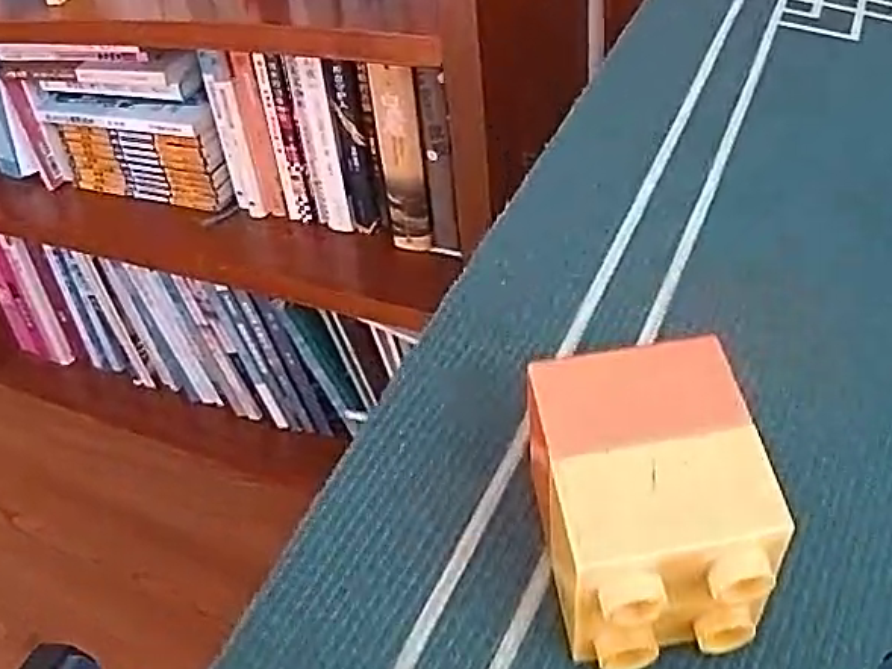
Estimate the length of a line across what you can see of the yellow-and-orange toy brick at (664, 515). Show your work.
Actual size ~ 4.9 cm
Edges: (626, 347), (695, 648)
Size in pixels = sqrt((695 - 626)**2 + (648 - 347)**2) = 309 px
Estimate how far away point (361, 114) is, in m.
0.768
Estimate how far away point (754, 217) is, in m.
0.218
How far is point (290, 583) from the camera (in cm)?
15.8
